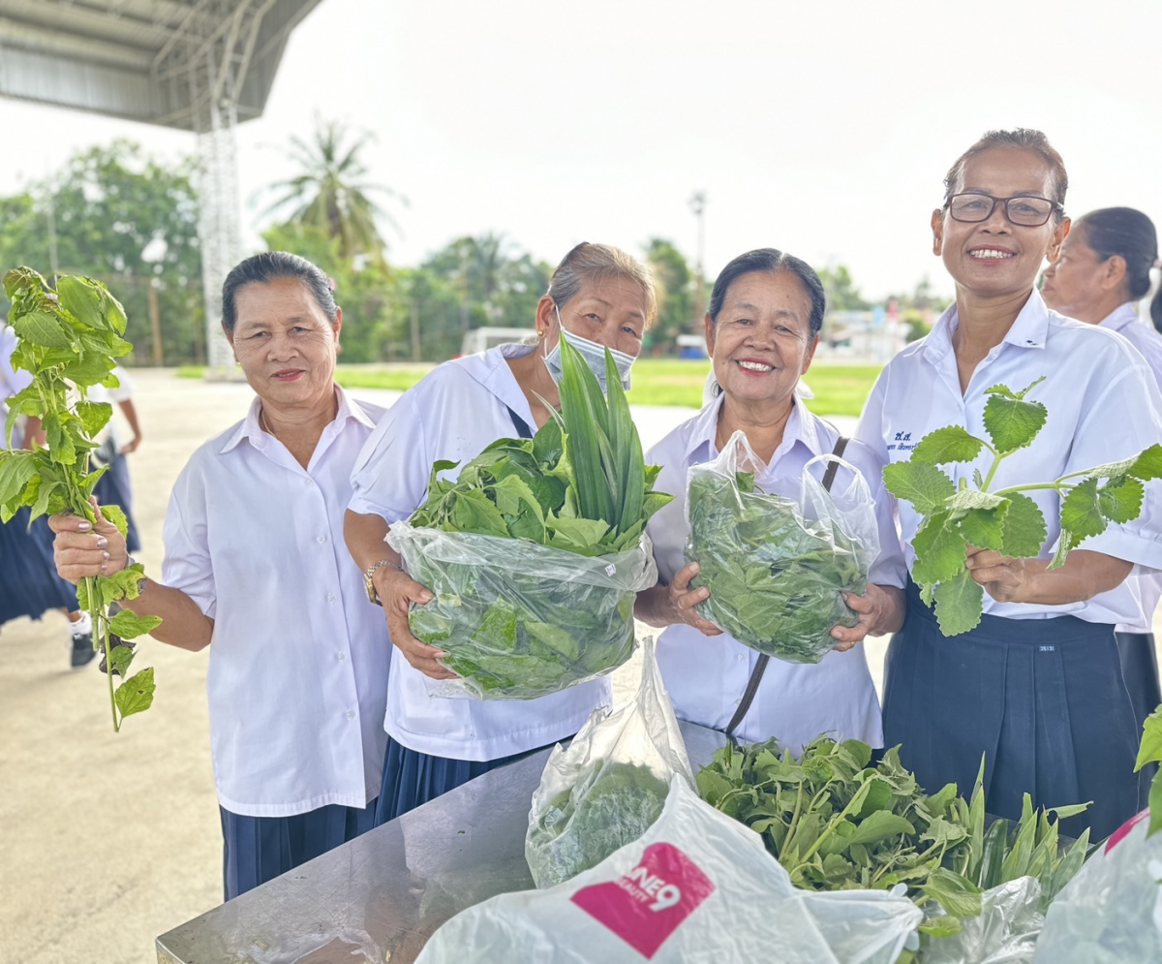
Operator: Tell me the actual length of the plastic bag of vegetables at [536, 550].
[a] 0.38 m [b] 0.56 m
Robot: [a] 0.38 m
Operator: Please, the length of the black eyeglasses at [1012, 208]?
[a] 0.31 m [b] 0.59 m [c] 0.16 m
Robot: [c] 0.16 m
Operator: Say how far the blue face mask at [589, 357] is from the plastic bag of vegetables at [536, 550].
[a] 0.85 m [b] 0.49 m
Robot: [b] 0.49 m
